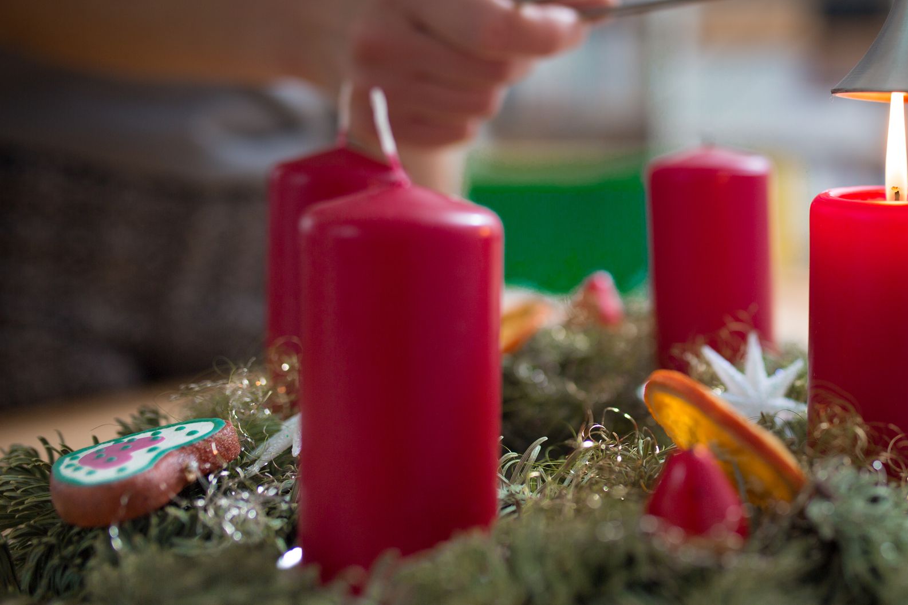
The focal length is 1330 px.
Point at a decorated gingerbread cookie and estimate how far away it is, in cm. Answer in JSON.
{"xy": [138, 470], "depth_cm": 39.0}
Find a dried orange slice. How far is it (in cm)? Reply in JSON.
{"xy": [723, 437], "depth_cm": 38.2}
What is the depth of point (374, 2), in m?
0.591
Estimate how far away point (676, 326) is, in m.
0.559
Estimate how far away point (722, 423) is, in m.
0.380
